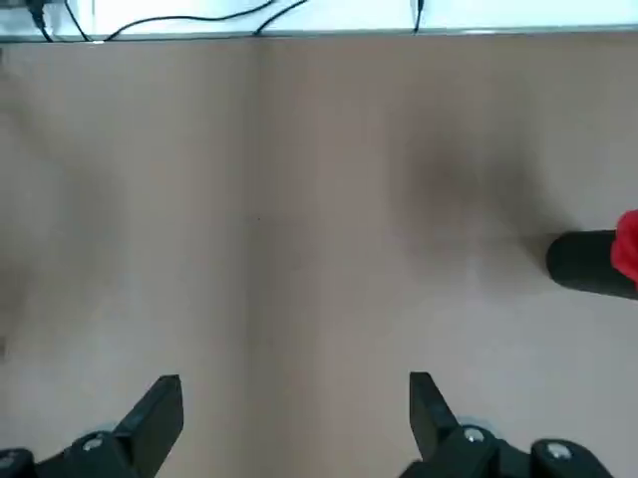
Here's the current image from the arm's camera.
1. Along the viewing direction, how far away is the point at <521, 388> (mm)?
633 mm
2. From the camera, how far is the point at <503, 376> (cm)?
63.4 cm
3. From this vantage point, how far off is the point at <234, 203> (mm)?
640 mm
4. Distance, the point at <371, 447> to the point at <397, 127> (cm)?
53.1 cm
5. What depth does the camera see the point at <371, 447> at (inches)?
24.8 in
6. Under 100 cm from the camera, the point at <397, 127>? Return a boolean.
True
